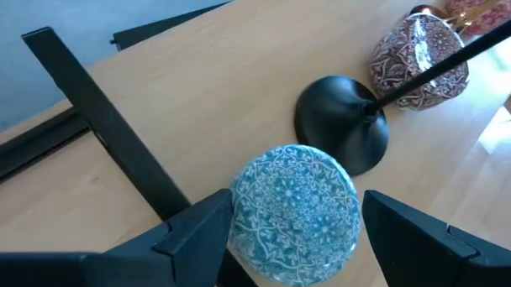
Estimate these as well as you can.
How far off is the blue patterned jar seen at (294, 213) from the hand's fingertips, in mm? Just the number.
7
